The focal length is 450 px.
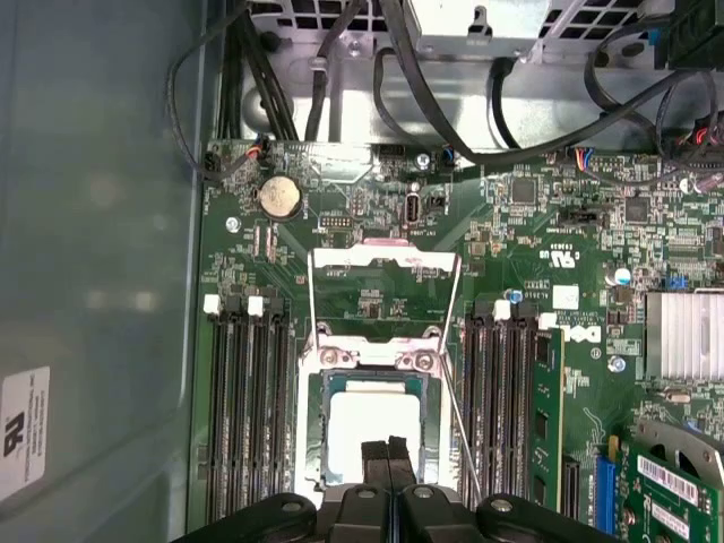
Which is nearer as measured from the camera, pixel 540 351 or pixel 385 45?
pixel 540 351

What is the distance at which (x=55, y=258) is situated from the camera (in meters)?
0.125

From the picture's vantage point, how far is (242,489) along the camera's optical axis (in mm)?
219

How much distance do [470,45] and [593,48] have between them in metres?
0.135

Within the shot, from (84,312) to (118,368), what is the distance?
0.098 ft

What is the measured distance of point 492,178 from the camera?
228 mm

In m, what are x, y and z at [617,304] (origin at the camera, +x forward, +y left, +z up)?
(0.225, -0.130, -0.014)

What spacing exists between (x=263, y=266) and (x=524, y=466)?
0.162 metres

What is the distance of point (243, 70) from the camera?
24.7 centimetres

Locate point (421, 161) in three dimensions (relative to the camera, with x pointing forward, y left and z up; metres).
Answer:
(0.228, -0.031, 0.058)

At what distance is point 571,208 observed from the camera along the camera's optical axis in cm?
22.6

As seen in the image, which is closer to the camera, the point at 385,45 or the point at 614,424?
the point at 614,424

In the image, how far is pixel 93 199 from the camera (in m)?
0.142

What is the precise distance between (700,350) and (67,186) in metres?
0.272

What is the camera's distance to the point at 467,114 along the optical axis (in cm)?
24.3

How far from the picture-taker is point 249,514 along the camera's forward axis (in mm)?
95

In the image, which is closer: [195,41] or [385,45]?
[195,41]

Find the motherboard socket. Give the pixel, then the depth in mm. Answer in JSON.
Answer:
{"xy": [373, 378], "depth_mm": 218}
